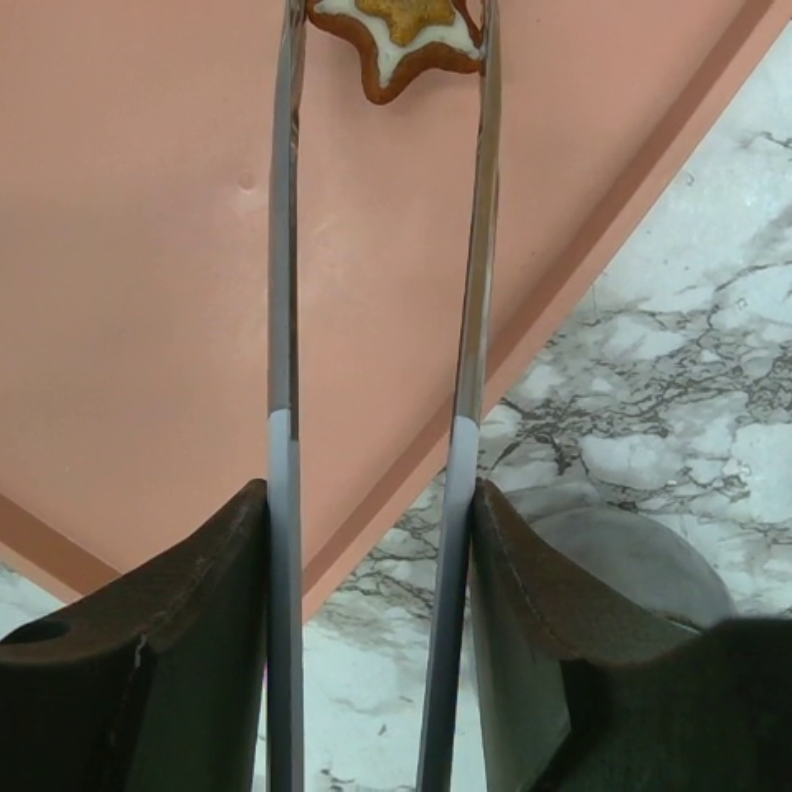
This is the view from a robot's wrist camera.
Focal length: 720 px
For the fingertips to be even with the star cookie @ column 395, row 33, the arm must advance 10.9 centimetres.
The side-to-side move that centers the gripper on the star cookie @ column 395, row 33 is 0.5 centimetres to the right.
